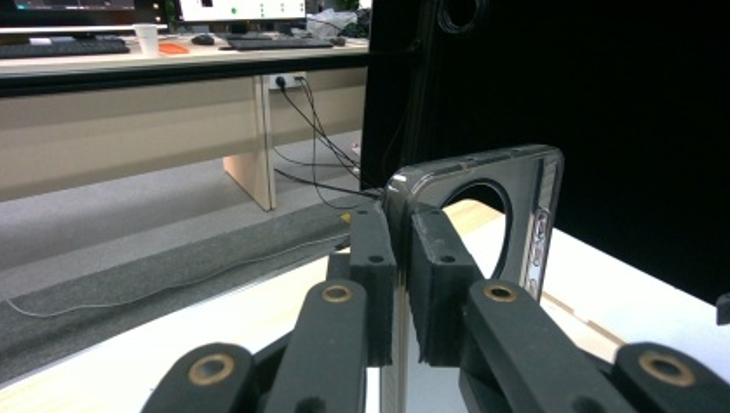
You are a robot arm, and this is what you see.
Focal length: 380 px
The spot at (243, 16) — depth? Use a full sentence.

The distance between the lens and the spot at (243, 16) is 175 cm.

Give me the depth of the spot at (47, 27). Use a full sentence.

The spot at (47, 27) has a depth from the camera of 141 cm.

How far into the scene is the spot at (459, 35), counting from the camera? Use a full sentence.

The camera sees the spot at (459, 35) at a depth of 128 cm.

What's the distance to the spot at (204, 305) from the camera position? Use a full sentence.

The depth at the spot at (204, 305) is 47 cm.

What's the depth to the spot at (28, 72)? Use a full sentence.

Relative to the camera, the spot at (28, 72) sits at a depth of 80 cm.

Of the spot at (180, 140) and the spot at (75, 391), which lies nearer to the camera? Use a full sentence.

Between the spot at (75, 391) and the spot at (180, 140), the nearer to the camera turns out to be the spot at (75, 391).

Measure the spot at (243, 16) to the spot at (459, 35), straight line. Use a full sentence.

The spot at (243, 16) and the spot at (459, 35) sit about 105 cm from each other.

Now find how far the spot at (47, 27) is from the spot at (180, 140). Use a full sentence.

The real-world distance between the spot at (180, 140) and the spot at (47, 27) is approximately 62 cm.

